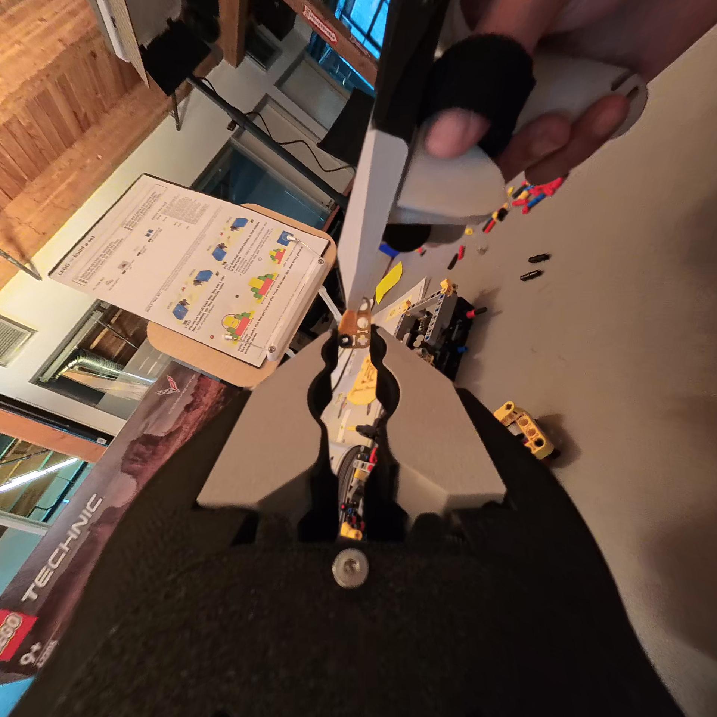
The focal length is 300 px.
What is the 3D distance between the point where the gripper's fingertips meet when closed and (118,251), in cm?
64.9

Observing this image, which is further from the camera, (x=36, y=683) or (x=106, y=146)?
(x=106, y=146)

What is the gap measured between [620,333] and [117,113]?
5.20m

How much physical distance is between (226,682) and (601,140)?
0.666 feet

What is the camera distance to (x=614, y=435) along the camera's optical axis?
14.9 cm

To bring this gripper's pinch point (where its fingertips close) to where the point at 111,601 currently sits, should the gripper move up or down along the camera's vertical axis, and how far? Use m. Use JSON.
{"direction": "down", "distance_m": 0.054}

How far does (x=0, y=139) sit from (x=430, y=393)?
442.2 cm

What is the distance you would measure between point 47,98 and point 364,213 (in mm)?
4514

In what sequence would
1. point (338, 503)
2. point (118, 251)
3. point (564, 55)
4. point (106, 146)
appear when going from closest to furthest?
point (564, 55) → point (338, 503) → point (118, 251) → point (106, 146)

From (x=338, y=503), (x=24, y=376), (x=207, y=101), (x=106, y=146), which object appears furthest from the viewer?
(x=207, y=101)

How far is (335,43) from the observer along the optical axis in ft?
11.66

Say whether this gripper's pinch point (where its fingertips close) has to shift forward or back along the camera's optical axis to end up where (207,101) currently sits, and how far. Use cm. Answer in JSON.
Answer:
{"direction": "forward", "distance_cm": 383.8}

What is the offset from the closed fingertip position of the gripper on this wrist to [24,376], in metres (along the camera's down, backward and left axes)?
(0.192, -2.800, 3.275)

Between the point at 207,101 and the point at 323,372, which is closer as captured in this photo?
the point at 323,372

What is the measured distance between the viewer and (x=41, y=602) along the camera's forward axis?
0.35 meters

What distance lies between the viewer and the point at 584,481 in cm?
14.9

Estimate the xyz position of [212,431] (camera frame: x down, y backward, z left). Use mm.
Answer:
(19, -80, 39)

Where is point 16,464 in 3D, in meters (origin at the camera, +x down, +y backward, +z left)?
(1.172, -3.330, 3.789)

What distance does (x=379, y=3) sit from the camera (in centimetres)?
483.5

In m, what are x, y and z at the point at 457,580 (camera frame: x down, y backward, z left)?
(0.036, -0.048, -0.016)

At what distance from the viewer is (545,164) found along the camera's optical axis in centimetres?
14.4

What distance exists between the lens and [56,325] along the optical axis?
10.171ft

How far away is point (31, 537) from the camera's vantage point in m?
2.98

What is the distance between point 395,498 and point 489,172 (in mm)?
122

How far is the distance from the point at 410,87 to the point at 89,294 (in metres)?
0.67

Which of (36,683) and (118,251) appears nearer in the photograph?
(36,683)

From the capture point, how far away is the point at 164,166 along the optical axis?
3655 mm
